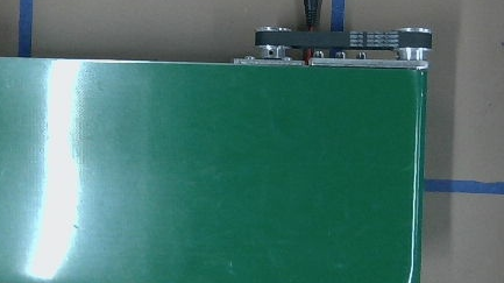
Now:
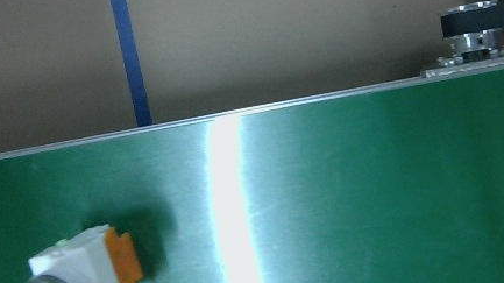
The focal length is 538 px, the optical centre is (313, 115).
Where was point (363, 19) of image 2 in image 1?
[209, 25]
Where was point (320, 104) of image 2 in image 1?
[162, 64]
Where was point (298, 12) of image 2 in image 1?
[165, 9]
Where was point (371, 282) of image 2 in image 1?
[171, 191]
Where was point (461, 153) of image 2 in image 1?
[246, 113]
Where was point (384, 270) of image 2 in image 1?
[181, 184]
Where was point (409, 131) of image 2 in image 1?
[216, 93]
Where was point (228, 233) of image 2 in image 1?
[76, 142]
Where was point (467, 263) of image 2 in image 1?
[236, 187]
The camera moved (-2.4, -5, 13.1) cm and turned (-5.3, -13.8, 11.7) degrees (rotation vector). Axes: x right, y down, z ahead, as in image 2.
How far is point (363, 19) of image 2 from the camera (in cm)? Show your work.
Match in image 1: (209, 25)
Lens distortion: small
Without the rotation = (209, 25) rotated by (5.3, 13.8, -11.7) degrees = (317, -15)
Disparity in x = 317 - 363 = -46 px
Pixels from centre = 317 - 313 = 4 px
Depth = (focal length × move right - pixels from centre × move ahead) / disparity = (538 × (-2.4) - 4 × 13.1) / (-46) = (-1291.2 - 52.4) / (-46) = -1343.6 / (-46) = 29.2 cm
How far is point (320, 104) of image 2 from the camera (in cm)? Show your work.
Match in image 1: (162, 64)
Lens distortion: small
Without the rotation = (162, 64) rotated by (5.3, 13.8, -11.7) degrees = (282, 34)
Disparity in y = 34 - 104 = -70 px
Pixels from centre = 34 - 115 = -81 px
Depth = (focal length × move down - pixels from centre × move ahead) / disparity = (538 × (-5) - (-81) × 13.1) / (-70) = (-2690 - (-1061.1)) / (-70) = -1628.9 / (-70) = 23.3 cm
